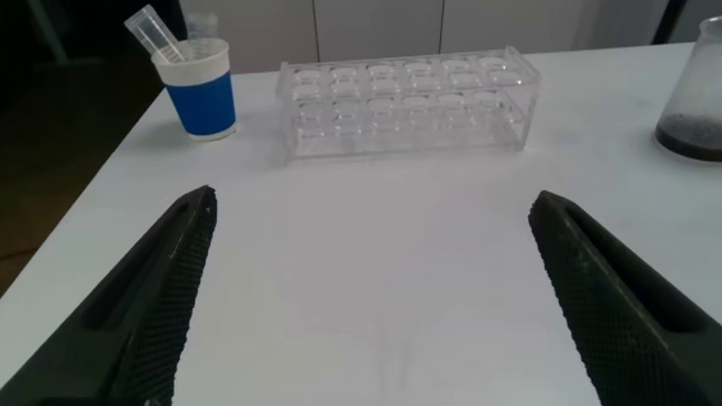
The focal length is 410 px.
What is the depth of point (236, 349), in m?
0.257
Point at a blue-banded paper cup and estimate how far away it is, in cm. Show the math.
Position in the image: (195, 79)
Edge pixels: (192, 60), (212, 139)
Span in the image = √((212 - 192)² + (139 - 60)²) = 81 px
True span ≈ 8.8 cm
Distance = focal length · true span / span in the image = 410 · 8.8 / 81 = 44.5 cm
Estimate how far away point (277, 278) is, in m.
0.299
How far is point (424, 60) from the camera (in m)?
0.414
